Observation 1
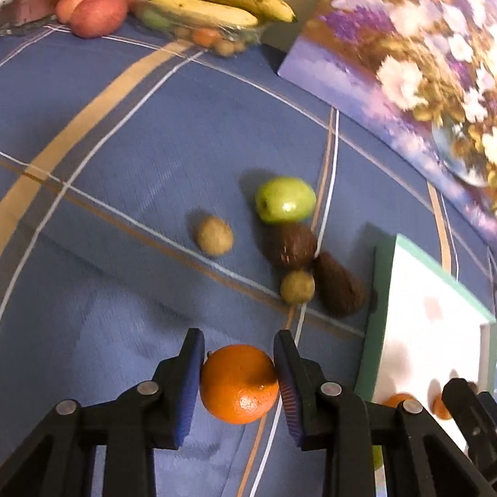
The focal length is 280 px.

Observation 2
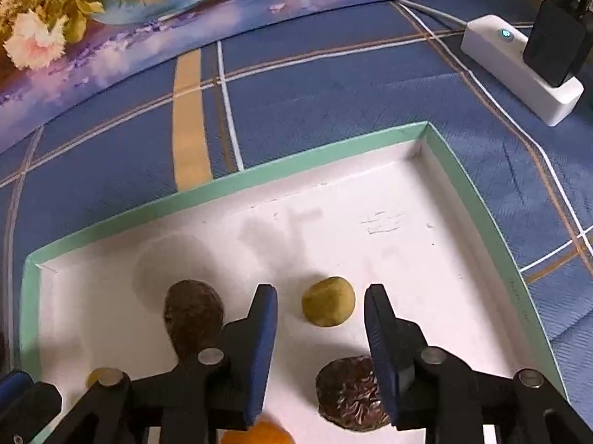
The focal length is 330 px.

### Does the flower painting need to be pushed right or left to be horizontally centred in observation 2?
right

